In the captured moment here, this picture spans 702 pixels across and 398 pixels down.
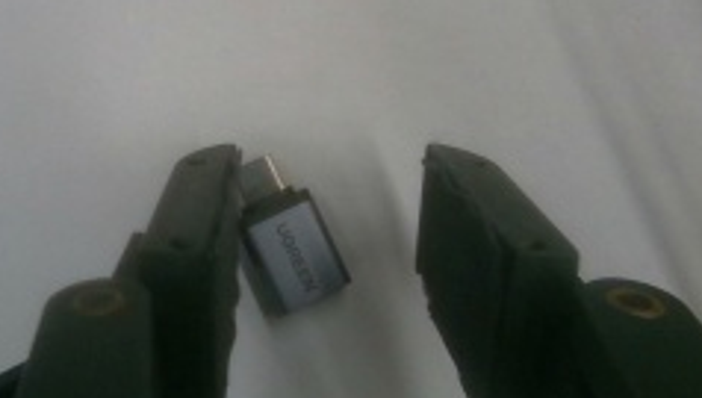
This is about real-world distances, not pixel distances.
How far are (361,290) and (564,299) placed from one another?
0.051m

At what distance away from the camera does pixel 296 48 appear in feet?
0.395

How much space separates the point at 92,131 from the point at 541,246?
8.0 cm

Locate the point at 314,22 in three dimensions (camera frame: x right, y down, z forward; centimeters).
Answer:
(-0.7, -3.4, 12.1)

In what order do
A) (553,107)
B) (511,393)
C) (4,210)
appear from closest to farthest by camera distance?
(511,393)
(4,210)
(553,107)

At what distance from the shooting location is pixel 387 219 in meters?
0.122

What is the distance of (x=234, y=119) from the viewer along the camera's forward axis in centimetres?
11.7

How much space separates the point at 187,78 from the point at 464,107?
5.3cm

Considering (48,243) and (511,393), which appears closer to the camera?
(511,393)

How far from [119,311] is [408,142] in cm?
7.3

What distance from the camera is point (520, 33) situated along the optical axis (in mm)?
129

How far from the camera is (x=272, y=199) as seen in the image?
112mm

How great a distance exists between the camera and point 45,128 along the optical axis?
111mm

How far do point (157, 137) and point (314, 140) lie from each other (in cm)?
2.9

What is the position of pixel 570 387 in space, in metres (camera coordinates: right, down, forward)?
(0.023, 0.019, 0.072)

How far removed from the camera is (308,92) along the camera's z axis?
12.0 cm

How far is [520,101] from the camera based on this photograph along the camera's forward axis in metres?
0.128

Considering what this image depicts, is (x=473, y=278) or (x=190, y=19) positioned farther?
(x=190, y=19)

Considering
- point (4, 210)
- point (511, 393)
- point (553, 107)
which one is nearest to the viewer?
point (511, 393)

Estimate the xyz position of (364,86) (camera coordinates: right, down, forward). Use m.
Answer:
(0.002, -0.021, 0.122)

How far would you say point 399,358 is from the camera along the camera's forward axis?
12.1 cm

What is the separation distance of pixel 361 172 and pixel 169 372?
60 millimetres

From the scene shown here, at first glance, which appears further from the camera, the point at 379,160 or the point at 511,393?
the point at 379,160
